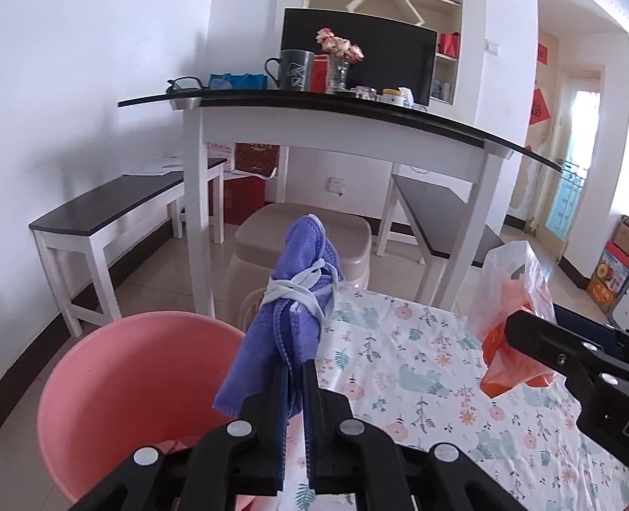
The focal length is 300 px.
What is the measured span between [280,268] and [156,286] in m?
1.254

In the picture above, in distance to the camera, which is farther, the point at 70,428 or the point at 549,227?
the point at 549,227

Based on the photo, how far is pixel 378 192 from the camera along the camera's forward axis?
5.808 feet

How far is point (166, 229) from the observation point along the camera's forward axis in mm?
1493

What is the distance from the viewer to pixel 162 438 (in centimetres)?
30.0

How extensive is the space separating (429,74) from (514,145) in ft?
3.618

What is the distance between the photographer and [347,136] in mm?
527

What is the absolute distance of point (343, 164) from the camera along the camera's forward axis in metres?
1.715

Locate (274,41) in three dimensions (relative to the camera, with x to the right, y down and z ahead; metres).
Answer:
(-0.198, -1.232, 1.397)

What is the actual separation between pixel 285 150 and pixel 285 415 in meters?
1.574

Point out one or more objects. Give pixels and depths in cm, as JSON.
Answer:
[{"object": "pink bucket", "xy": [127, 383], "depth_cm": 26.4}, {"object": "floral tablecloth", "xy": [421, 393], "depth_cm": 27.9}, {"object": "purple face mask", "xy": [293, 300], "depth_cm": 12.9}]

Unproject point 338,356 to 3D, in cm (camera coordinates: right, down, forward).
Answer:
(2.6, 10.7, 30.9)

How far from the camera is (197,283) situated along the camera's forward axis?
702 mm

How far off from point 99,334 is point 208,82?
175.3 centimetres

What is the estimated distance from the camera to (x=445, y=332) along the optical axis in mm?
362

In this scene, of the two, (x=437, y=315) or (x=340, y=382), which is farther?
(x=437, y=315)

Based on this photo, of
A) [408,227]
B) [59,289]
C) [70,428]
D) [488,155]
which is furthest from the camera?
[408,227]

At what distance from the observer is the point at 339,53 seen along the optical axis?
3.410ft
